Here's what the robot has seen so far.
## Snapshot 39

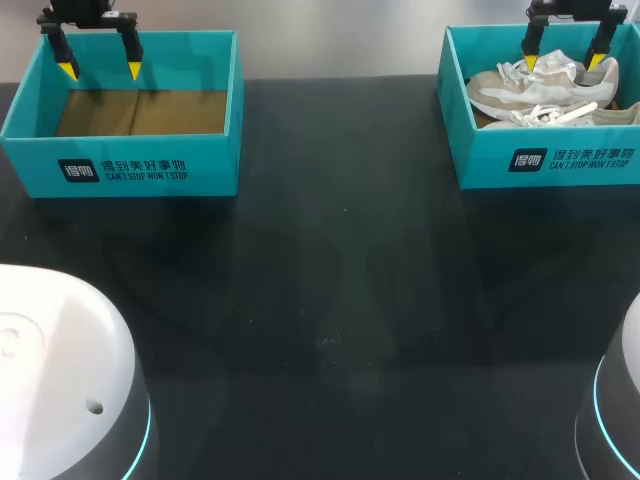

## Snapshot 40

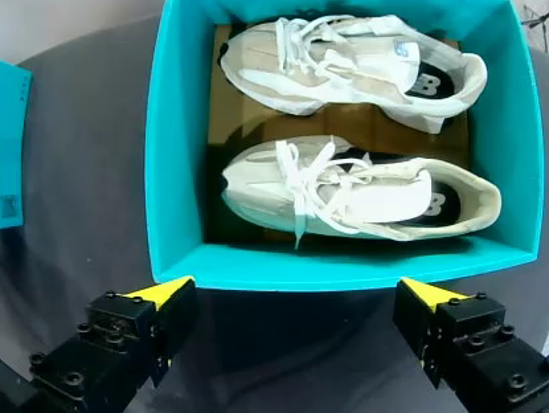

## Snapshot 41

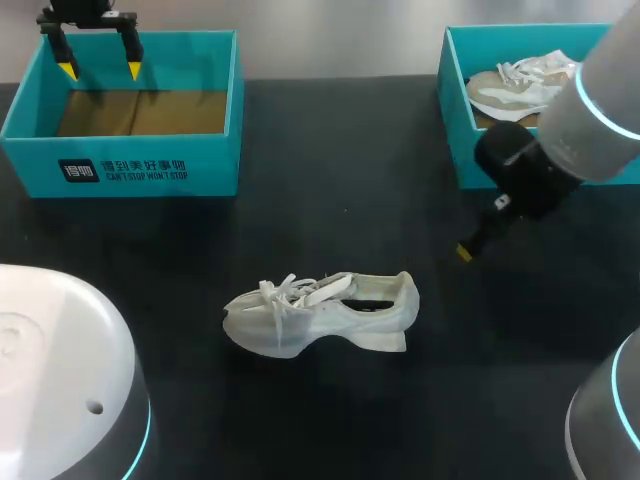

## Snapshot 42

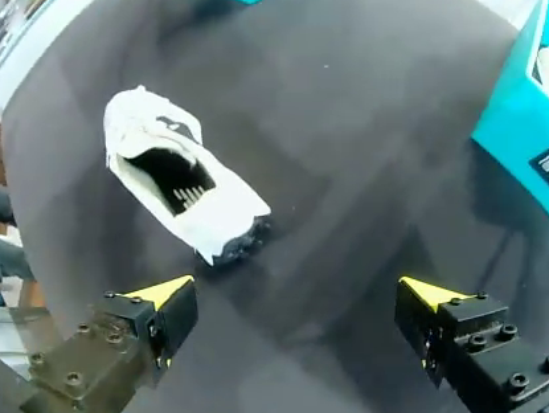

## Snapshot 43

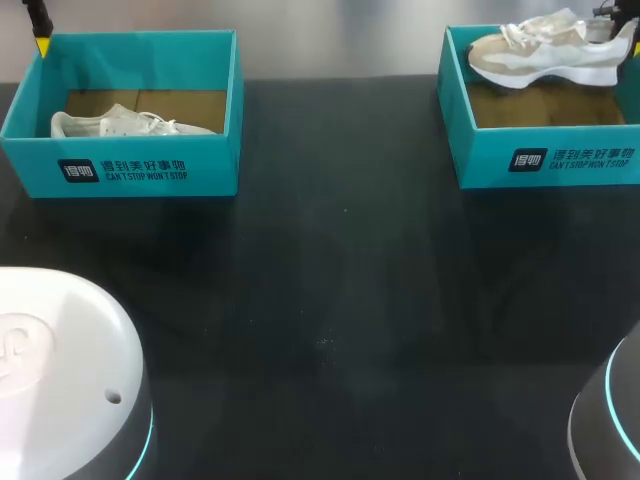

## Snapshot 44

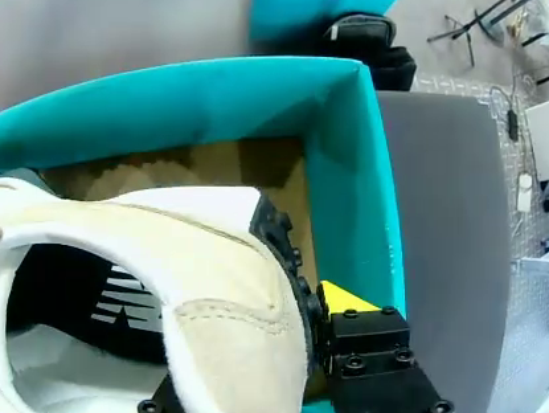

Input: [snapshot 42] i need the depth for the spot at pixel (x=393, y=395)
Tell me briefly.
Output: I'd say 0.246 meters.
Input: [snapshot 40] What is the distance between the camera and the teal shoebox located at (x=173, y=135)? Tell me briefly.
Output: Estimated at 0.235 meters.
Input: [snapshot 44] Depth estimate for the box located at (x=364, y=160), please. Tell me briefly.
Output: Somewhere near 0.145 meters.
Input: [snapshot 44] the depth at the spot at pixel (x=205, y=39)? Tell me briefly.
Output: I'd estimate 0.773 meters.
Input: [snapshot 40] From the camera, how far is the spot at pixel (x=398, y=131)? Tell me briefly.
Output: 0.315 meters.
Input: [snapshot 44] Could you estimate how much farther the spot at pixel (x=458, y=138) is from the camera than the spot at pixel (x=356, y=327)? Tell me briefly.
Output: Looks like 0.221 meters.
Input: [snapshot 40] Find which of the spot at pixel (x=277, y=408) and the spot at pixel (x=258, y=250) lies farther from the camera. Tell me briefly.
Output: The spot at pixel (x=277, y=408) is further away.
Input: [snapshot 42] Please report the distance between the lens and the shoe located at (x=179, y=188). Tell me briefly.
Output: 0.294 meters.
